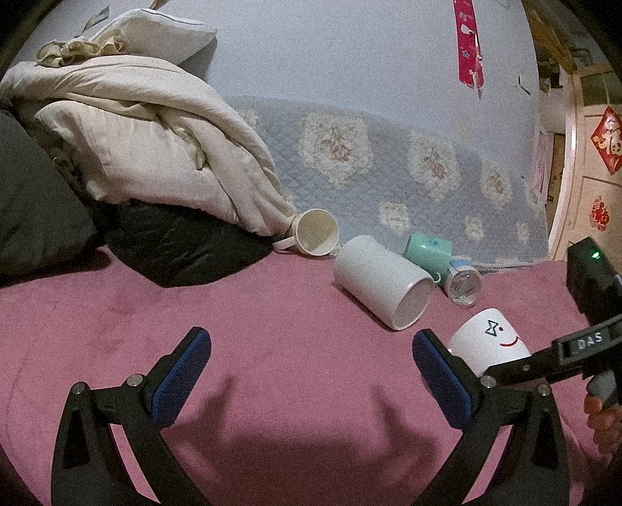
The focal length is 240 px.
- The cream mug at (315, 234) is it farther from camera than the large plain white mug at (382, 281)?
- Yep.
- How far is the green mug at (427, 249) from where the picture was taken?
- 16.9 in.
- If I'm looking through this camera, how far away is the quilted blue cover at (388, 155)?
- 22.4 in.
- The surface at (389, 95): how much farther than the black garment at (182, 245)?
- 12.7 in.
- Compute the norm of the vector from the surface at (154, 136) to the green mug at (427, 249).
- 19.4 in.
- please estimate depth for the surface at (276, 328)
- 8.9 in.
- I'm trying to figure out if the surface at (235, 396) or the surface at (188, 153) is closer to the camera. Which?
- The surface at (235, 396).
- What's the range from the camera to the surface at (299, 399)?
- 5.9 in.
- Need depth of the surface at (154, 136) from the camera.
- 9.0 in.
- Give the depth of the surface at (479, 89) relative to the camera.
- 22.1 in.
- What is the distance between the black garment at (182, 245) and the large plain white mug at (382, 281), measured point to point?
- 9.4 in.
